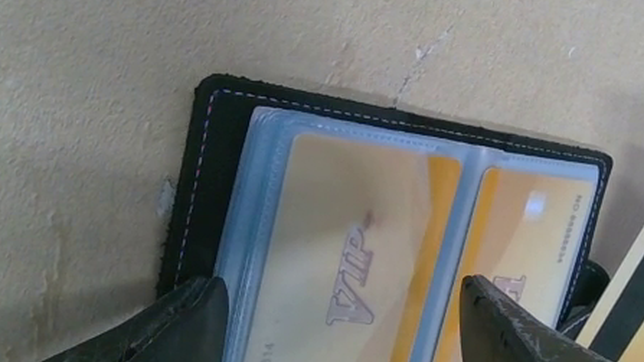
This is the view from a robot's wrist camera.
Q1. is the orange-gold credit card at pixel (x=532, y=205) on the right or left of the robot hand in this shot?
A1. Right

Q2. Would 1 cm of travel straight ahead put the fingertips short of the gold card at pixel (x=366, y=195)?
A2. Yes

Q3. When the gold card at pixel (x=366, y=195) is moved to the orange-gold credit card at pixel (x=532, y=205), does it go right or left in the photo?
A3. Right

Q4. Say the robot moves its gripper 3 cm forward in the direction it's pointing. Would the fingertips end up past where they'd be level with the orange-gold credit card at pixel (x=532, y=205)?
A4. No

